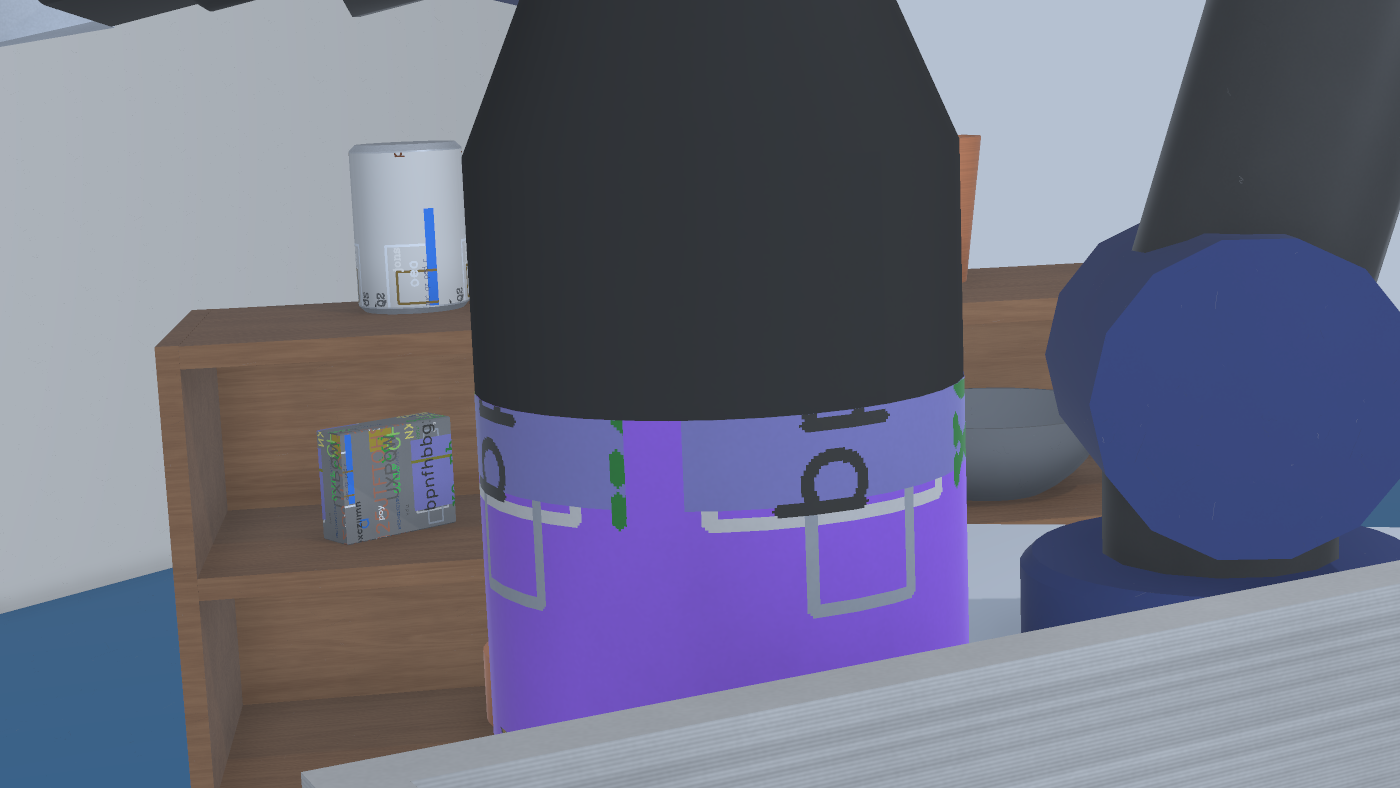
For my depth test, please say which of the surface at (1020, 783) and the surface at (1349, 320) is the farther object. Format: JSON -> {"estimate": "surface at (1349, 320)"}
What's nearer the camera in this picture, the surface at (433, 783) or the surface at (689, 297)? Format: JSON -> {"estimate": "surface at (433, 783)"}
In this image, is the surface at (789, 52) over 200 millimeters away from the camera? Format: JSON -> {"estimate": true}
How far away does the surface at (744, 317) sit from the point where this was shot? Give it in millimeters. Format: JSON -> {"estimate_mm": 272}
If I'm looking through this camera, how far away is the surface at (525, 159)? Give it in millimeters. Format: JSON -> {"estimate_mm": 279}
